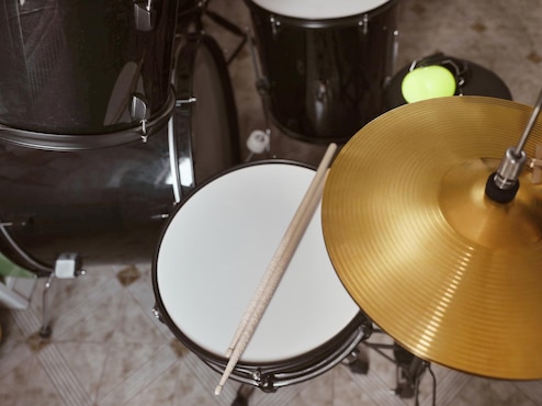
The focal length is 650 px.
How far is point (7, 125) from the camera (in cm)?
92.9
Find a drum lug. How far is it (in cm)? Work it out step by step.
Position in the image: (140, 114)
Endpoints: (136, 93), (146, 142)
Apparent size = √((146 − 136)² + (142 − 93)²) = 50 px
Physical size ≈ 7.2 cm
Depth = focal length × physical size ÷ apparent size = 650 × 7.2 ÷ 50 = 93.6 cm
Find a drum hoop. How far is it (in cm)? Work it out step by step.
Position in the image: (221, 359)
Endpoints: (185, 199), (286, 383)
Apparent size = √((286 − 185)² + (383 − 199)²) = 210 px
Physical size ≈ 28.8 cm
Depth = focal length × physical size ÷ apparent size = 650 × 28.8 ÷ 210 = 89.1 cm
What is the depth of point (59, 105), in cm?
91.9
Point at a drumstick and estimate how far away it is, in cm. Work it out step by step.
Position in the image: (277, 268)
Endpoints: (215, 393), (336, 145)
Apparent size = √((336 − 215)² + (393 − 145)²) = 276 px
Physical size ≈ 39.5 cm
Depth = focal length × physical size ÷ apparent size = 650 × 39.5 ÷ 276 = 93.0 cm
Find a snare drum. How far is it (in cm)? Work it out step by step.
Position in the image: (236, 268)
Endpoints: (203, 187), (311, 378)
Apparent size = √((311 − 203)² + (378 − 187)²) = 219 px
Physical size ≈ 32.0 cm
Depth = focal length × physical size ÷ apparent size = 650 × 32.0 ÷ 219 = 95.0 cm
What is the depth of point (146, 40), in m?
0.927
